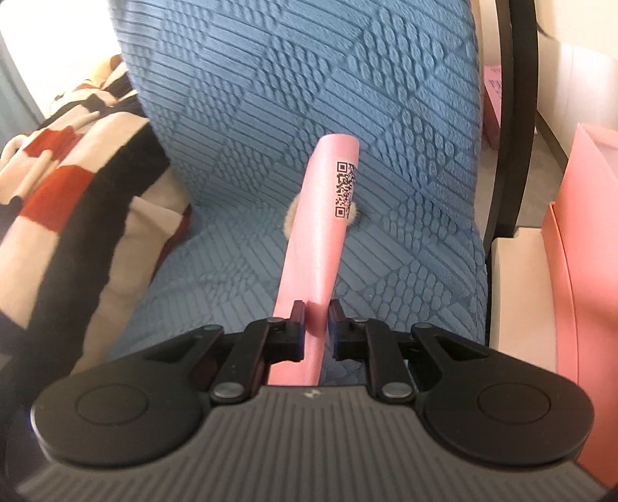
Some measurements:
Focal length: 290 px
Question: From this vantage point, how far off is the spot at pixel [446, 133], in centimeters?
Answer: Roughly 19.9 centimeters.

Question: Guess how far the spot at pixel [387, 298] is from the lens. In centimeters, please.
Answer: Roughly 22.1 centimeters.

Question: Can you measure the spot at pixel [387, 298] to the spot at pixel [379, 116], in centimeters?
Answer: Roughly 14.7 centimeters.

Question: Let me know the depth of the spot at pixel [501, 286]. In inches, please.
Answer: Roughly 8.2 inches.

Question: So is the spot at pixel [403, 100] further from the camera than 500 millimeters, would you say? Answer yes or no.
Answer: No.

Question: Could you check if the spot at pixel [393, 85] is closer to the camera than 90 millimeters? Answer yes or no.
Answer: No.

